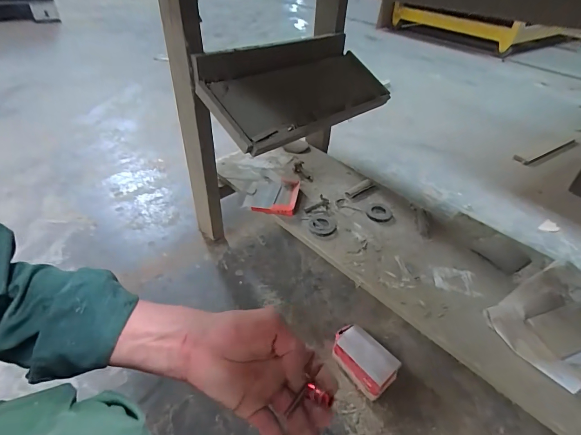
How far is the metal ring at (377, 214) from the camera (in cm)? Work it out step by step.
Opposite edges: (365, 213), (392, 213)
Actual size ≈ 6.8 cm
Size in pixels = 392 - 365 = 27 px
Focal length ≈ 330 px
Distance = focal length * actual size / size in pixels = 330 * 6.8 / 27 = 83.1 cm
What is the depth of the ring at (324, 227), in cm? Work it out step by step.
Opposite edges: (308, 226), (336, 226)
Actual size ≈ 6.8 cm
Size in pixels = 336 - 308 = 28 px
Distance = focal length * actual size / size in pixels = 330 * 6.8 / 28 = 80.1 cm
